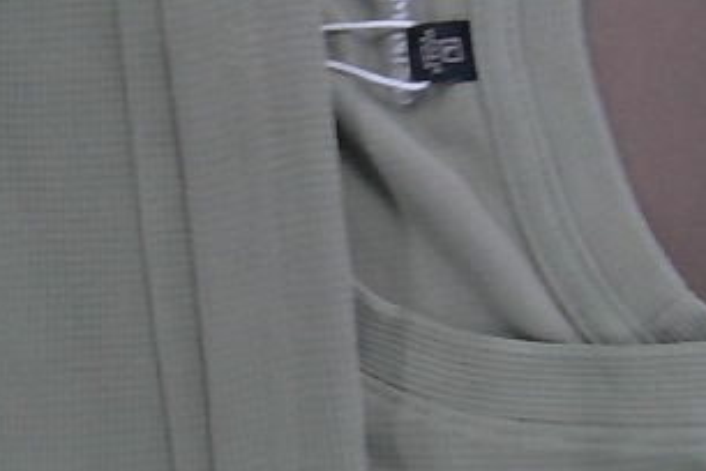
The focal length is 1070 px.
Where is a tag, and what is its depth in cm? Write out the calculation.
Location: (441, 56)
Opposite edges: (408, 55), (472, 49)
Apparent span = √((472 - 408)² + (55 - 49)²) = 64 px
Actual span ≈ 1.5 cm
Distance from the camera = focal length × actual span / apparent span = 1070 × 1.5 / 64 = 25.1 cm
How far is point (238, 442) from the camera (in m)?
0.240
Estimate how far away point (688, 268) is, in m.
0.248
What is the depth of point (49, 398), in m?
0.245
